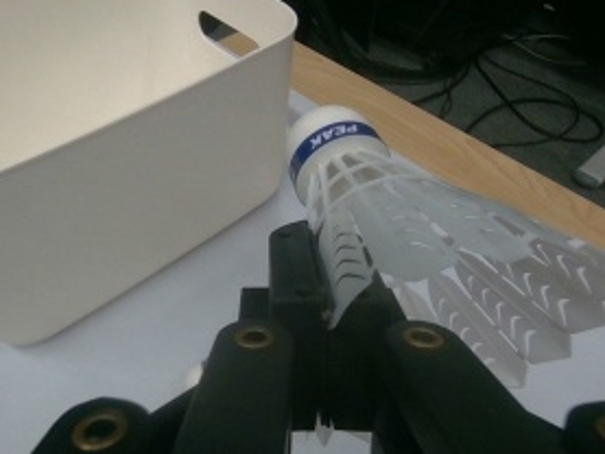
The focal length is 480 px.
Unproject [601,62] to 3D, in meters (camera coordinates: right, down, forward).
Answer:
(0.987, -0.546, 1.664)

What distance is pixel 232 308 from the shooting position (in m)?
0.325

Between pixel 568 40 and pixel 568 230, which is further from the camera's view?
pixel 568 40

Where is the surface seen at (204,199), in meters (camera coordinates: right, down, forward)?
(-0.066, -0.018, 0.315)

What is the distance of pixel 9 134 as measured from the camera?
366 mm

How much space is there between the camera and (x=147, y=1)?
0.385 m

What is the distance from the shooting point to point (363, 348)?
82 millimetres

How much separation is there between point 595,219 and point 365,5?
123.4cm

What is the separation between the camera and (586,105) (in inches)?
64.02

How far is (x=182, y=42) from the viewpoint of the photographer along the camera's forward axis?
0.402 metres

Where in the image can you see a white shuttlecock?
(411, 223)

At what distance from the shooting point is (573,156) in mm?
1468

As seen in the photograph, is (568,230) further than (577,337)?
Yes

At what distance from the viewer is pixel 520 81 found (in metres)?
1.705

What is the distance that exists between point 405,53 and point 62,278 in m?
1.663

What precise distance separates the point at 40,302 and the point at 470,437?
0.275m

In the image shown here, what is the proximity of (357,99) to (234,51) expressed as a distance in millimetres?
167

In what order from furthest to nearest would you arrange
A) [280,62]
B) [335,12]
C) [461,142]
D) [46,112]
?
[335,12] > [461,142] > [46,112] > [280,62]
